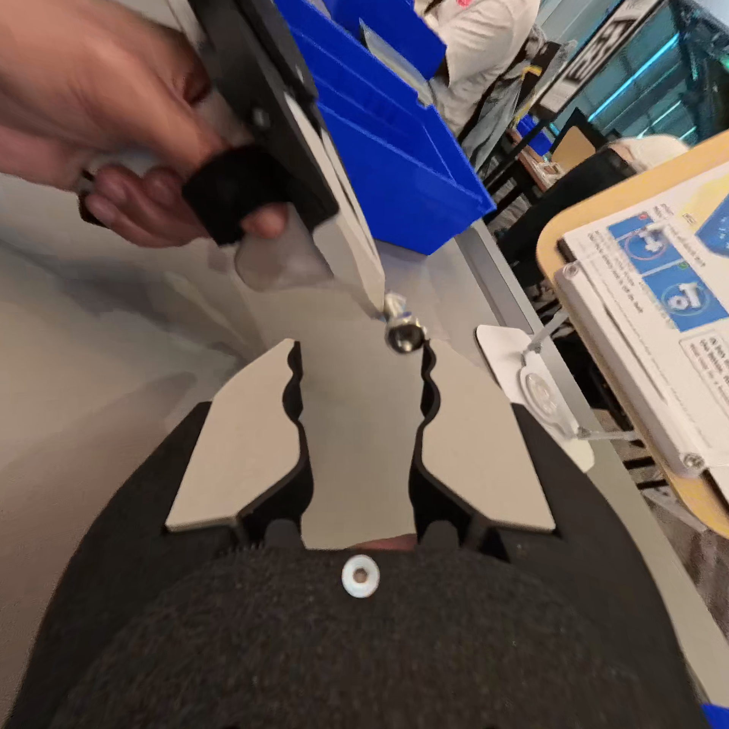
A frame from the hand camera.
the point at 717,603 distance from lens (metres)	2.154
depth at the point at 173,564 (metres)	0.054
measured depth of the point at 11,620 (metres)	0.110
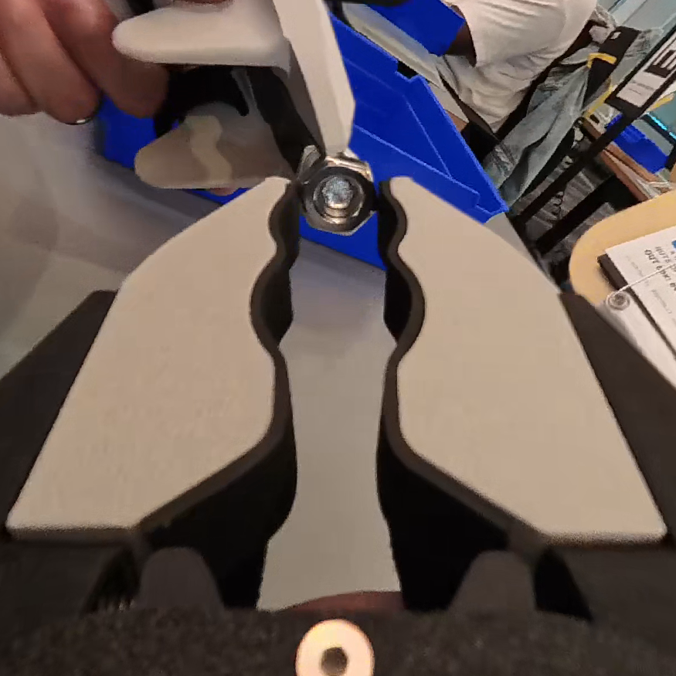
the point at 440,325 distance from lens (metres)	0.089
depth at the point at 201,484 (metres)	0.071
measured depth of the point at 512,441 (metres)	0.075
